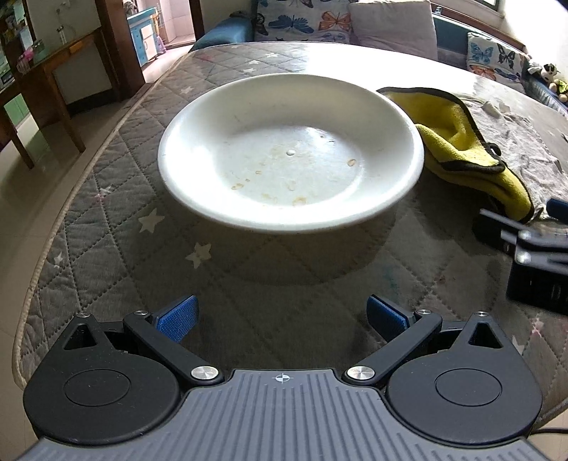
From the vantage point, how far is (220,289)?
0.571 feet

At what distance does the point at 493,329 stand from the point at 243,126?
27.6cm

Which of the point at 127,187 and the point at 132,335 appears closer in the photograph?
the point at 132,335

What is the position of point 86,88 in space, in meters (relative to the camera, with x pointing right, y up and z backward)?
(-1.814, 1.339, -1.656)

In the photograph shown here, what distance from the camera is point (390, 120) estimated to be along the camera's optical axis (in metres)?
0.23

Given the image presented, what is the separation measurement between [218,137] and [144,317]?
0.677 ft

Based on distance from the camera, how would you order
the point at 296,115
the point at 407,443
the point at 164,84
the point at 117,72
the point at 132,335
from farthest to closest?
the point at 117,72 > the point at 164,84 > the point at 296,115 > the point at 132,335 > the point at 407,443

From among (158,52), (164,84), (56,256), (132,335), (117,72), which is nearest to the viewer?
(132,335)

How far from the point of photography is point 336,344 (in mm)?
151

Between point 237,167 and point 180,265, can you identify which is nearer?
point 180,265

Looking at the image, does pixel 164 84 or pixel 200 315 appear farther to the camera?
pixel 164 84

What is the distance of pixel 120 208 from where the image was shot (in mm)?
219

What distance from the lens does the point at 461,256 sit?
0.591 ft

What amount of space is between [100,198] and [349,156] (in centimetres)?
25.7

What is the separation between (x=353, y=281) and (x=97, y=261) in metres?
0.21

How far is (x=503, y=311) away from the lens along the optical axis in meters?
0.15

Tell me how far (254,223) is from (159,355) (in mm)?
94

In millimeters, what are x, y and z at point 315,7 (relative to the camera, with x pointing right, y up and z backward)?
(195, 1347, -1142)

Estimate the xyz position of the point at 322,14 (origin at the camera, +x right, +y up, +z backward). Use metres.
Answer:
(0.238, 1.319, -1.179)

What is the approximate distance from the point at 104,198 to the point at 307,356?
0.24m

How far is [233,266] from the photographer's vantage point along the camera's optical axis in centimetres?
18.3

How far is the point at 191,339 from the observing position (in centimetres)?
15.4

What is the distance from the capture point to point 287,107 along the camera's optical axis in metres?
0.28
